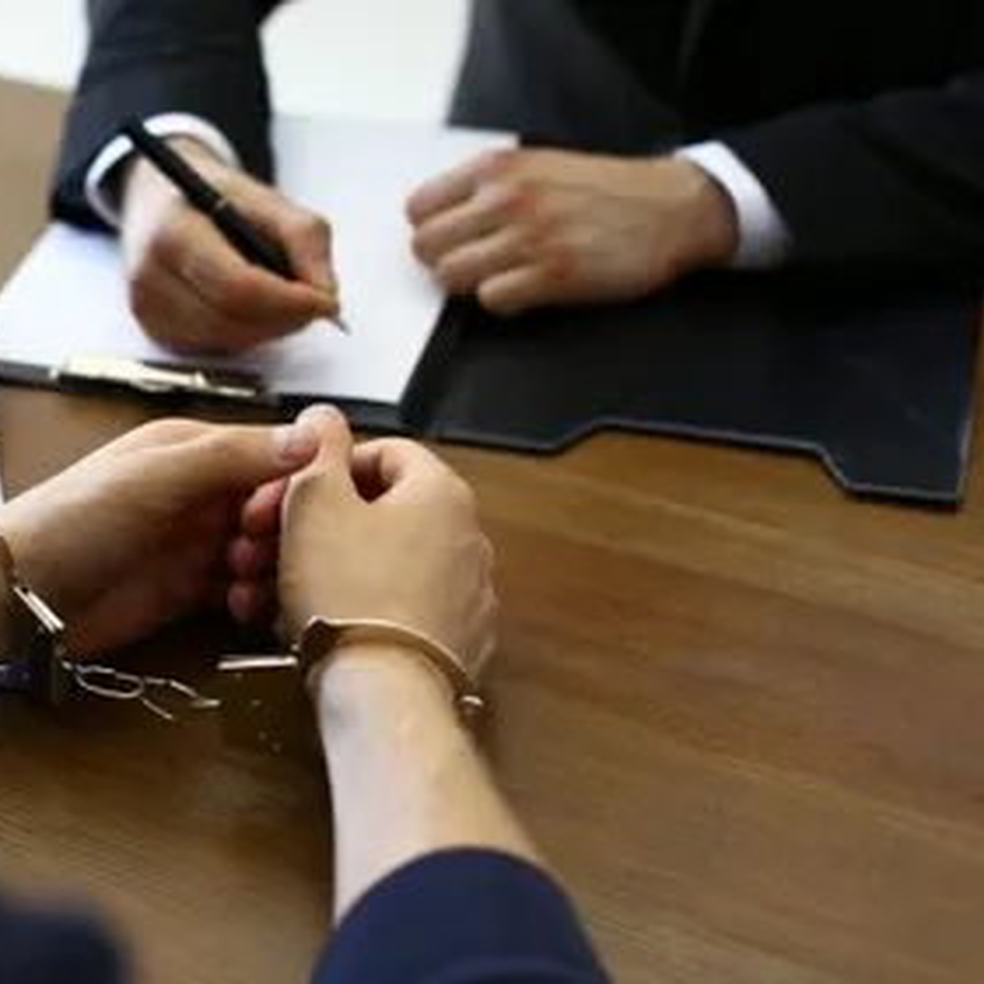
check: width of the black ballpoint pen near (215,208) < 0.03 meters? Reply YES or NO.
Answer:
YES.
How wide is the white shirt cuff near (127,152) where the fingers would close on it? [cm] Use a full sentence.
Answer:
From the image, the width of the white shirt cuff near (127,152) is estimated at 7.4 centimeters.
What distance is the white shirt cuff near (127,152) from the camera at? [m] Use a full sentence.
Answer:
The camera sees the white shirt cuff near (127,152) at a depth of 1.705 meters.
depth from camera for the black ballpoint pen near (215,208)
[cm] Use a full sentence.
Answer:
The black ballpoint pen near (215,208) is at a depth of 166.0 centimeters.
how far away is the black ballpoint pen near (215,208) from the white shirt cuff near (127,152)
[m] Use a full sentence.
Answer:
The vector from the white shirt cuff near (127,152) to the black ballpoint pen near (215,208) has a length of 0.071 meters.
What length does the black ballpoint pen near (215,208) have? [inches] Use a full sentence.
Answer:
The longest visible dimension of the black ballpoint pen near (215,208) is 5.9 inches.
